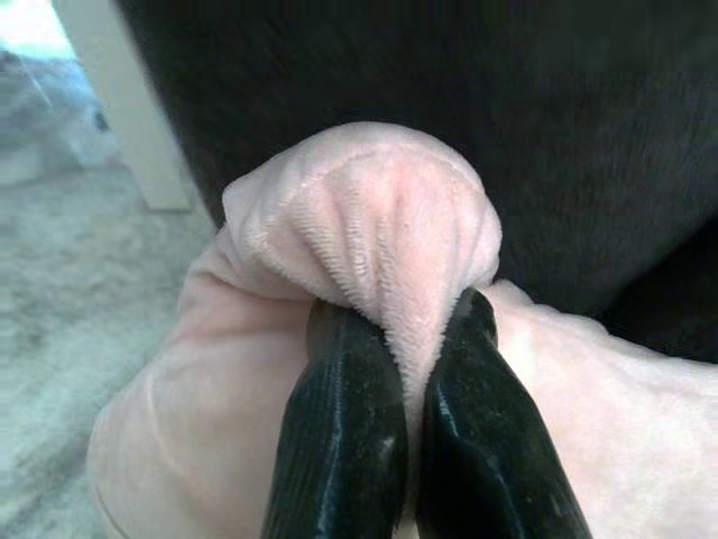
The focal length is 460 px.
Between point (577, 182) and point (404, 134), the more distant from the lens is point (577, 182).
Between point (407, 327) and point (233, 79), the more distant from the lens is point (233, 79).
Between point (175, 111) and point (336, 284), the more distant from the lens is point (175, 111).
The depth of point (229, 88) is 0.131 m.
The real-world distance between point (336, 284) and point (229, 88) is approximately 0.086 m.
